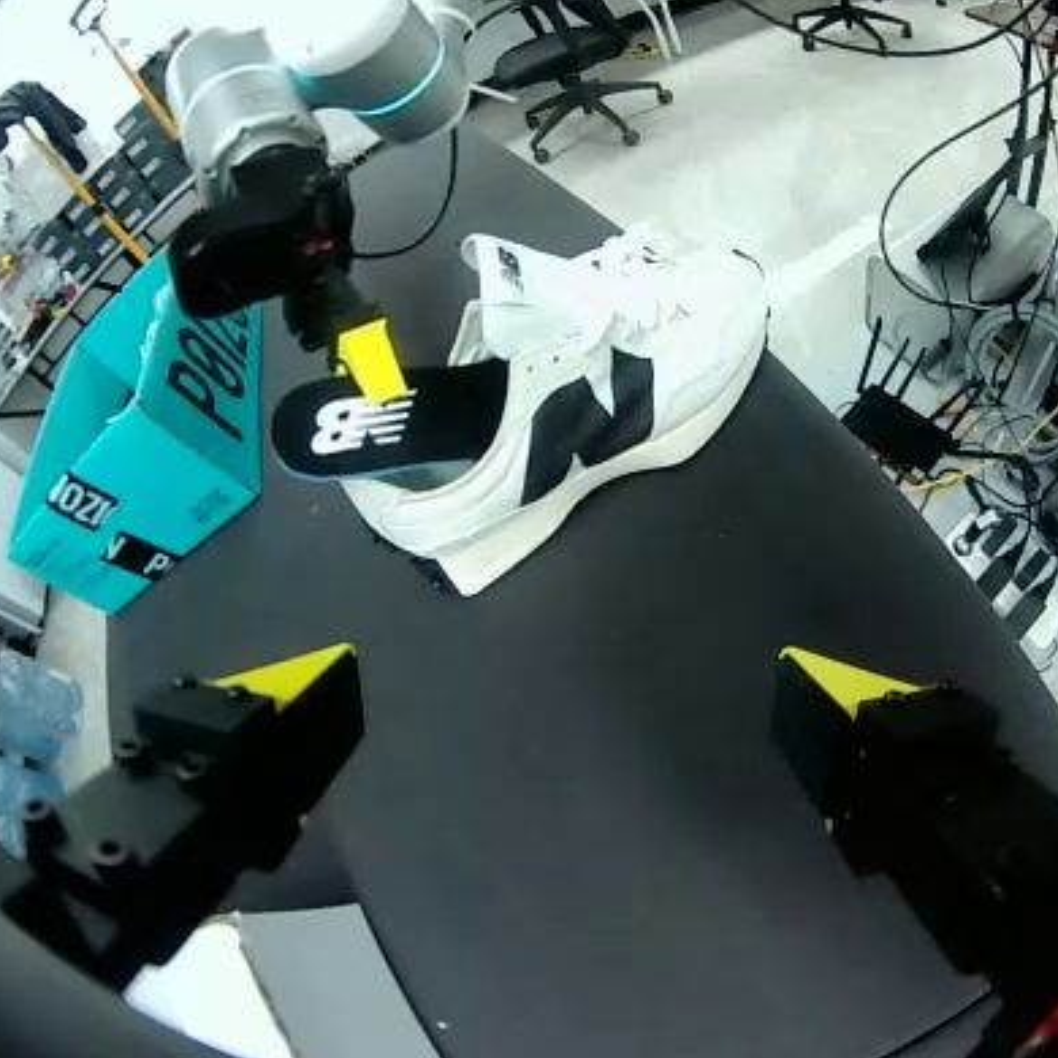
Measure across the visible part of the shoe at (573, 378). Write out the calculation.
Actual span ~ 24.2 cm
Edge pixels: (465, 594), (643, 240)
Span in the image = sqrt((643 - 465)**2 + (594 - 240)**2) = 396 px
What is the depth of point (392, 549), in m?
0.39
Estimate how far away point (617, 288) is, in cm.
30.9
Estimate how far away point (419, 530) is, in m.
0.31
